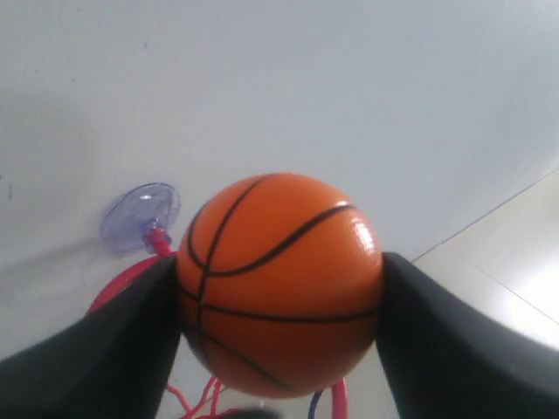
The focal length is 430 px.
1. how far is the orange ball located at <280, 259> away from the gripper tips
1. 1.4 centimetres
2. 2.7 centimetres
2. 2.7 centimetres
